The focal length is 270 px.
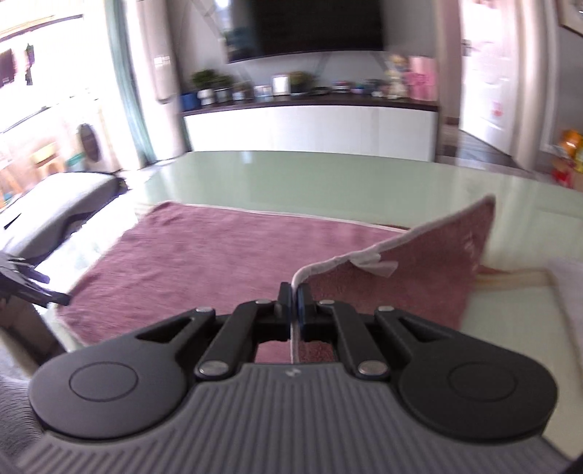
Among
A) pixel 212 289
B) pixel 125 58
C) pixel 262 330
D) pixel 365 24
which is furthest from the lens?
pixel 125 58

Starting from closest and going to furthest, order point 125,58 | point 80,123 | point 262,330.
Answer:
point 262,330 → point 125,58 → point 80,123

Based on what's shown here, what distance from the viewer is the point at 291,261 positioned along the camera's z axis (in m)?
0.355

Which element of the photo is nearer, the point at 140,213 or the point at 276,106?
the point at 140,213

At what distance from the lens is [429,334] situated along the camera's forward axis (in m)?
0.069

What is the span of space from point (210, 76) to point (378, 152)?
4.879 ft

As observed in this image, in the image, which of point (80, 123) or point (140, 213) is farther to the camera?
point (80, 123)

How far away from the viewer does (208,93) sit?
197.6 centimetres

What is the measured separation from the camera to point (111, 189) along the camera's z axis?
2.877ft

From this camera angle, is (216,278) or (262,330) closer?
(262,330)

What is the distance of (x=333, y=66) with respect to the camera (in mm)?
1617

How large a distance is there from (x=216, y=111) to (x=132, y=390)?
2.046 meters

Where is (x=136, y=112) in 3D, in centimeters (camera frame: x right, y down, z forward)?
(-136.9, -101.0, 190.0)

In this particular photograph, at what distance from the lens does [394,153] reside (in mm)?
1497

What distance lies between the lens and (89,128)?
194.0 cm

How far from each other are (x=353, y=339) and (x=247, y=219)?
39.6 cm

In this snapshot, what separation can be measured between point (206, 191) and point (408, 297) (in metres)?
0.458

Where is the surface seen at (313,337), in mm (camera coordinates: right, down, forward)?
(7, 38, 89)

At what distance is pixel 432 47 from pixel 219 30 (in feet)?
5.243

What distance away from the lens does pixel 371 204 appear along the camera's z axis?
451 millimetres

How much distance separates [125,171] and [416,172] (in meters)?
2.578

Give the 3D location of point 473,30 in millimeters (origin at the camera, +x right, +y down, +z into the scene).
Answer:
(1574, -1745, 1496)

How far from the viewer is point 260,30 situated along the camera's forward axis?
1527mm
